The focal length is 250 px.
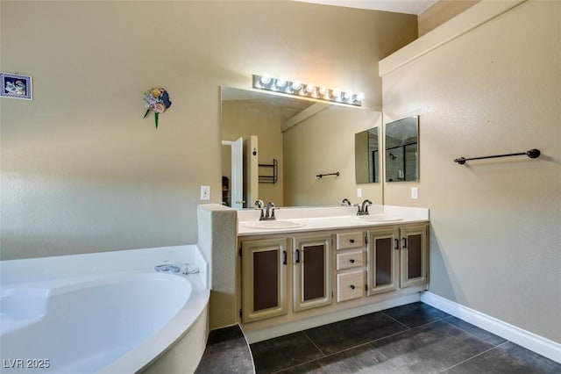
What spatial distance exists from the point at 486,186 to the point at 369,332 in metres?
1.41

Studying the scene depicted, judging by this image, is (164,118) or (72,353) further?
(164,118)

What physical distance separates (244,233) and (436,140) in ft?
6.15

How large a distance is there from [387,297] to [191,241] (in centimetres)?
172

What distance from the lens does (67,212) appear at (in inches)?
62.7

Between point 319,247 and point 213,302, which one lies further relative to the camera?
point 319,247

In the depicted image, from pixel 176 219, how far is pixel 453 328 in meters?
2.28

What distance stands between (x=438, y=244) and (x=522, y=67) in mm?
1461

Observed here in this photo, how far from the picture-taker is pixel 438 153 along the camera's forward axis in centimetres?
221

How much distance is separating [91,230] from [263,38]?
2000 mm

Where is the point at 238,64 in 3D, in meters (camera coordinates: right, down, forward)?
(-0.35, -1.03, 2.09)

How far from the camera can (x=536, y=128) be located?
5.33 feet

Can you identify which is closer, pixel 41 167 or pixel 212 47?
pixel 41 167

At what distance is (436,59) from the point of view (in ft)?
7.29

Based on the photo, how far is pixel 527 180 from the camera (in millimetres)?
1672

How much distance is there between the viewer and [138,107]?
1.75m

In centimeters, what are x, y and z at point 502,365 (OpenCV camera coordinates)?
(135, 108, 151)

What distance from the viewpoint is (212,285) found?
1366 millimetres

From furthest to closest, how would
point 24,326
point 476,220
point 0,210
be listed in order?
1. point 476,220
2. point 0,210
3. point 24,326

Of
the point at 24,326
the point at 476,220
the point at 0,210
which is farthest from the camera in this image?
the point at 476,220

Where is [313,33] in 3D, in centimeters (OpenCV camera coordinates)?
(32, -148, 241)

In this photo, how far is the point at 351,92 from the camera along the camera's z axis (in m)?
2.63

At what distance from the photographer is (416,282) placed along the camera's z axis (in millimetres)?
2268
